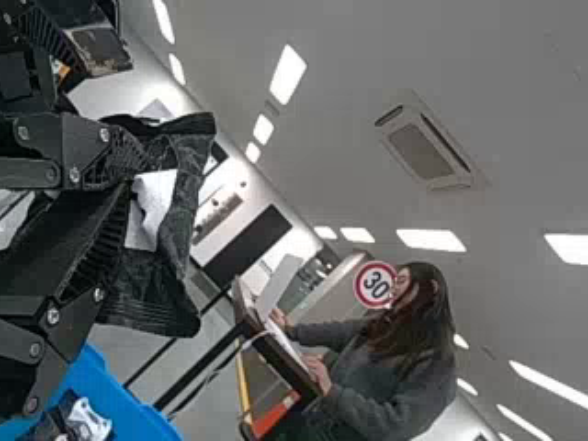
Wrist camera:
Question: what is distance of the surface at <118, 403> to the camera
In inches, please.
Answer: roughly 20.6 in

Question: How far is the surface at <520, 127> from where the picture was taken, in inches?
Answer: roughly 91.8 in

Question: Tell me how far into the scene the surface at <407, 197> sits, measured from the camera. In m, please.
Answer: roughly 4.248 m

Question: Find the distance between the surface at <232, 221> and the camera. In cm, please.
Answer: roughly 875.2 cm

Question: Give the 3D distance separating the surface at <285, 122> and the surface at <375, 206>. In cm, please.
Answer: roughly 163.1 cm

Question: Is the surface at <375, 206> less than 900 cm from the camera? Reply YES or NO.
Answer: YES

